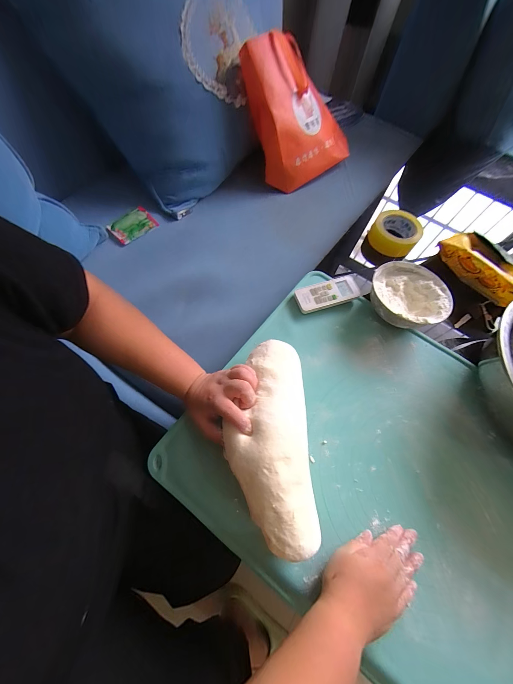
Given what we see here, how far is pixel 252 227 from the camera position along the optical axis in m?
0.66

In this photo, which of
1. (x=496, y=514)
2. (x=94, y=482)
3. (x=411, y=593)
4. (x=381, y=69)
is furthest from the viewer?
(x=381, y=69)

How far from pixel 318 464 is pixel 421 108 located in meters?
1.51

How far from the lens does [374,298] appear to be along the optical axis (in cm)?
46.2

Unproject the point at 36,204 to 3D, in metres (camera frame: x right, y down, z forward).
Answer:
(-0.482, -0.302, 0.530)

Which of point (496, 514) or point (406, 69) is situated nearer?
point (496, 514)

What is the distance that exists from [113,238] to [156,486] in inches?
22.99

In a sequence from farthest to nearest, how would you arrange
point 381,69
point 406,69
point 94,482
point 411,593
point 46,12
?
point 381,69 > point 406,69 > point 46,12 > point 411,593 > point 94,482

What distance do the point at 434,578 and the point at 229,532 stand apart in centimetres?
28.2

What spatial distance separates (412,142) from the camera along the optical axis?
2.531 feet

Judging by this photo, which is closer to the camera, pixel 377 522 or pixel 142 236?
pixel 377 522

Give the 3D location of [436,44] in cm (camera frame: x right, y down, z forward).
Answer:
(63.9, -105.5, 85.7)

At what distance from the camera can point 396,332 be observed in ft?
1.58

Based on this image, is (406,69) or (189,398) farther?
(406,69)

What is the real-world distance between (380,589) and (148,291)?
0.63 m

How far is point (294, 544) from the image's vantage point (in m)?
0.26

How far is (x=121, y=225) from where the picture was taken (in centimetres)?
62.8

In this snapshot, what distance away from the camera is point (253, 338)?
459 mm

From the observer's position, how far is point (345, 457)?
0.38m

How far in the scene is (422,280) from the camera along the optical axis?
0.48 meters

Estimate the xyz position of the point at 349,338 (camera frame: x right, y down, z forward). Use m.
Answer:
(0.183, -0.006, 0.474)

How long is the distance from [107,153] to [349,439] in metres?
0.90

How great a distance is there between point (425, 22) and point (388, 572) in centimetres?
143.4
